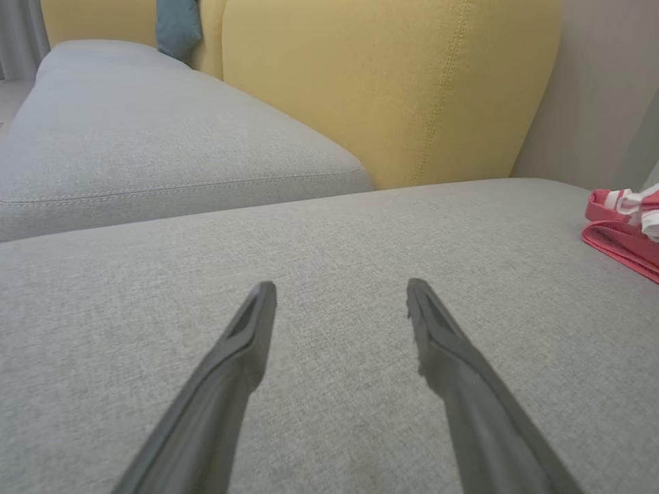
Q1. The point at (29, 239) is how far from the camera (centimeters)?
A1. 24.4 cm

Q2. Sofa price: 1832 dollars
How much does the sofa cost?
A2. The sofa costs 1832 dollars.

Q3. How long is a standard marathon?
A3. About 42.2 kilometres.

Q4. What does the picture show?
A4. A gripper's two dark fingers reach over a grey upholstered seat with a yellow backrest, with a pinkish-red and white cloth at the right edge.

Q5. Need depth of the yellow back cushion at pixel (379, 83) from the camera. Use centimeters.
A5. 60.9 cm

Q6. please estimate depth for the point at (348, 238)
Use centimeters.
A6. 26.6 cm

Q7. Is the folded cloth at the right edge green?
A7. No, it's pinkish red and white.

